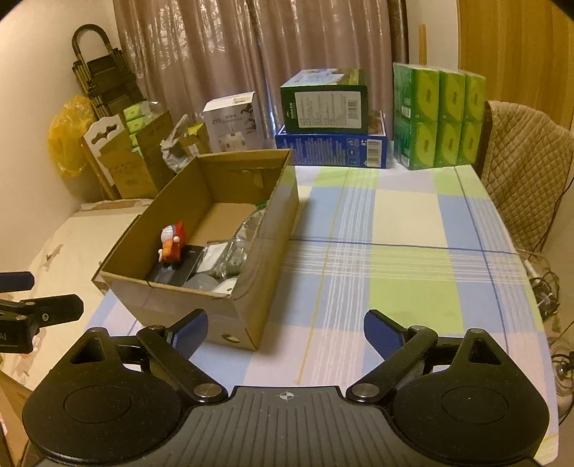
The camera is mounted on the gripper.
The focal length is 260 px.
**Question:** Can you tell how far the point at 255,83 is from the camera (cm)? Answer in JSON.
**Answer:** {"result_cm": 143.9}

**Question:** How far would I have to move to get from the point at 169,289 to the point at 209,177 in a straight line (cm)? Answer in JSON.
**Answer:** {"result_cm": 36.0}

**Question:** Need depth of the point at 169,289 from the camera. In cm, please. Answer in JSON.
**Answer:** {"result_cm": 27.7}

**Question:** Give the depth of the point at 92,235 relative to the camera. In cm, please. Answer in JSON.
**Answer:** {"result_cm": 114.5}

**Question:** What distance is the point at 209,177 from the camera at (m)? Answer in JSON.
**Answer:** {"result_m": 0.571}

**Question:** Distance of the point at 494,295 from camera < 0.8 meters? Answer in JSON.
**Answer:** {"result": true}

